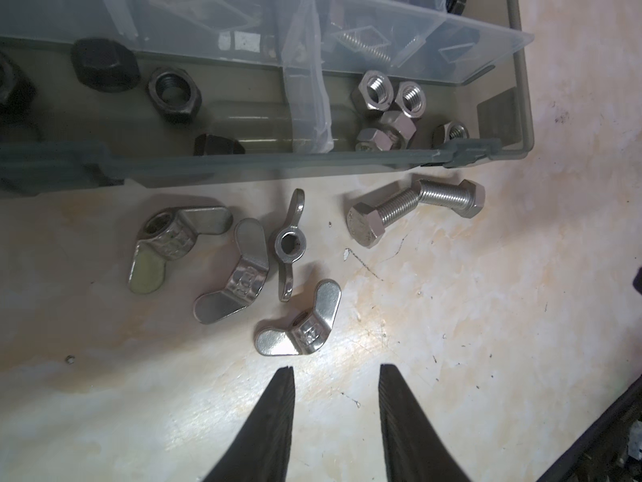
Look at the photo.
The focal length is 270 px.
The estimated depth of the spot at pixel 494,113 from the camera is 18.6 centimeters.
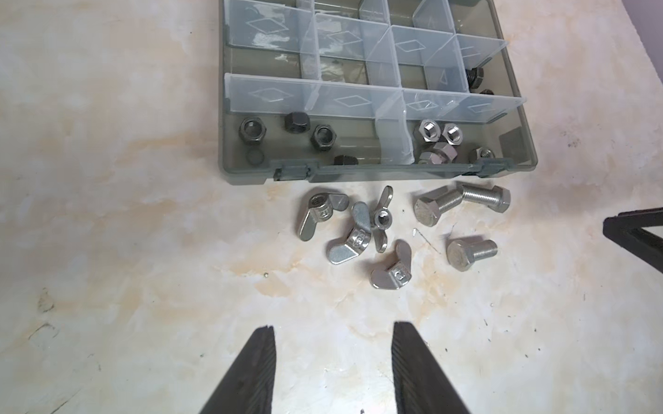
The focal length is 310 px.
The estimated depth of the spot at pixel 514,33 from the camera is 41.3 centimeters.
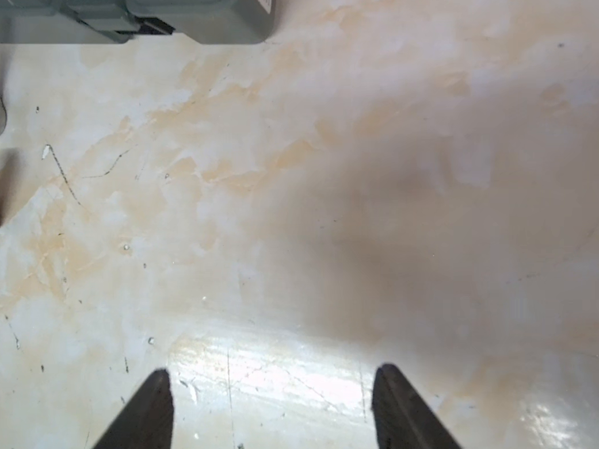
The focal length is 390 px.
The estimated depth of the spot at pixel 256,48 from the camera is 15.1 centimeters.
